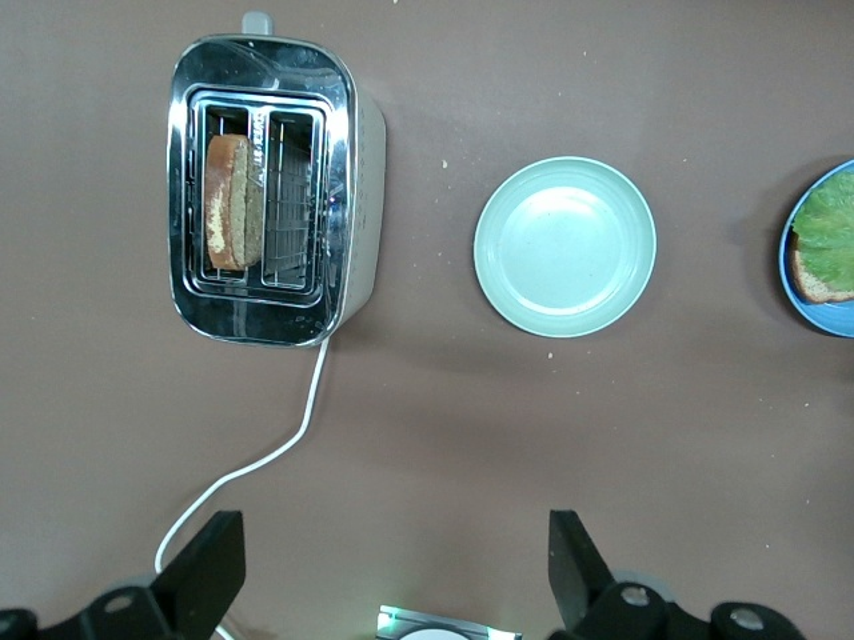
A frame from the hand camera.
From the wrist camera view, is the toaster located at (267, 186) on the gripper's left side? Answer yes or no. Yes.
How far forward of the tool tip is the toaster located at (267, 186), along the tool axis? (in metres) 0.269m.
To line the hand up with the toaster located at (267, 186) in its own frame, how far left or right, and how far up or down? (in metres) Left 0.124m, up 0.153m.
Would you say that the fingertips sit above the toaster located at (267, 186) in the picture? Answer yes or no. No.
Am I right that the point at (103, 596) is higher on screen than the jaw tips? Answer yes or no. No.
